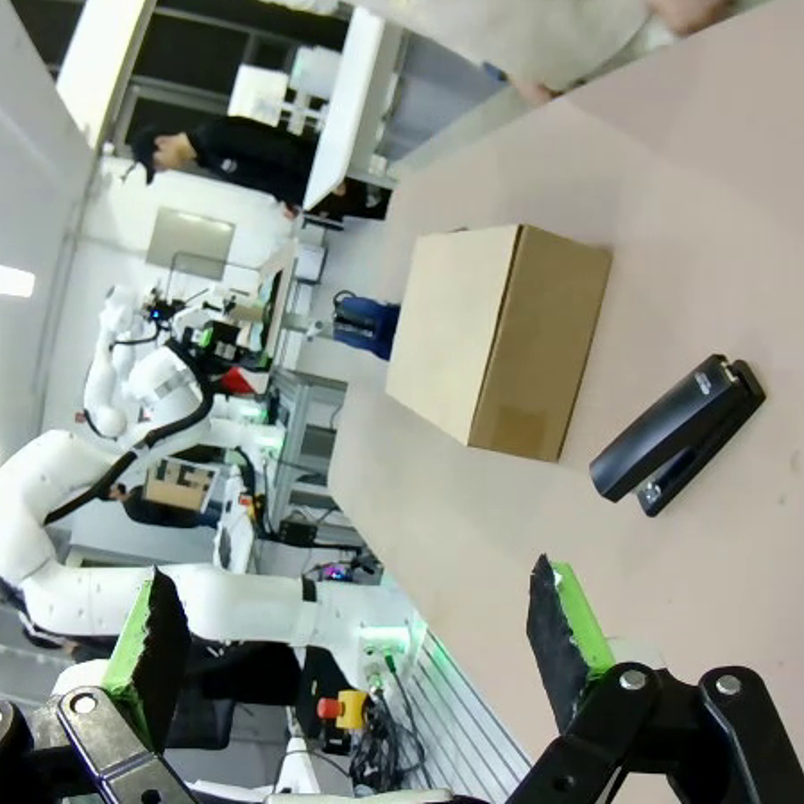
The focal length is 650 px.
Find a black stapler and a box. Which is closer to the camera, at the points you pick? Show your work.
Black stapler: pixel (672, 441), depth ≈ 35.1 cm
Box: pixel (500, 301), depth ≈ 50.7 cm
Comparison: 35.1 < 50.7
Closer: black stapler
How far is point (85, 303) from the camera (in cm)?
603.0
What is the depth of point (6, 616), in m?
4.377
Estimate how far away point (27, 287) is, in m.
4.752
